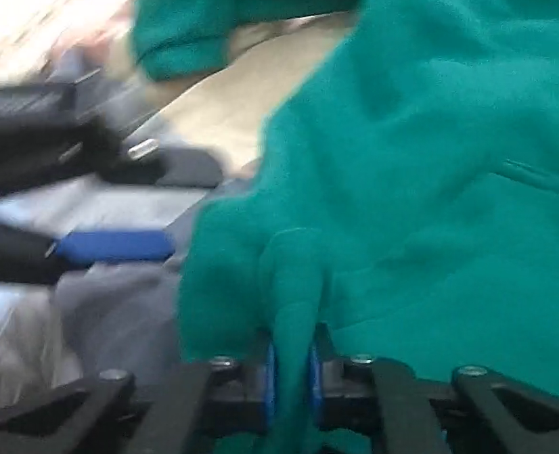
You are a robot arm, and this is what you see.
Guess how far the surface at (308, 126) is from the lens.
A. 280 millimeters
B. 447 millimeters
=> A. 280 millimeters
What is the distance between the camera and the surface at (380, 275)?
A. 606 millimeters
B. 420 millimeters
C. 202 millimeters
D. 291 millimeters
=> C. 202 millimeters
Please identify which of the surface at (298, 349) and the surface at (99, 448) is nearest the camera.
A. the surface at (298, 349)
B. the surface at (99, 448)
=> B. the surface at (99, 448)
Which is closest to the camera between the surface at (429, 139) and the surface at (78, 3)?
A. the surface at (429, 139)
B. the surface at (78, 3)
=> A. the surface at (429, 139)
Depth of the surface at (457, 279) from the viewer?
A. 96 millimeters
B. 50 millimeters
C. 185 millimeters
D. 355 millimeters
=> C. 185 millimeters
